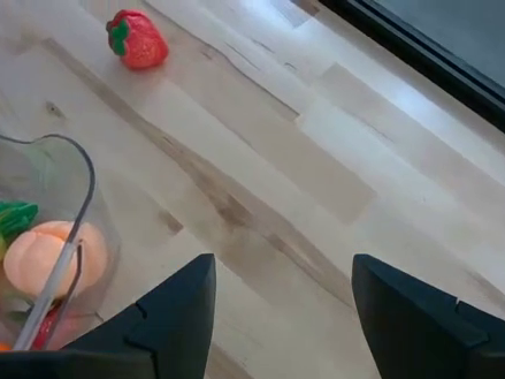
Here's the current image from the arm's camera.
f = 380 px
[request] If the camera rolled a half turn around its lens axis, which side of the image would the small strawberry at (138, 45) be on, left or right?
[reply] right
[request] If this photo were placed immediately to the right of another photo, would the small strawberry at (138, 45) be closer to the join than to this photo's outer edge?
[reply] yes
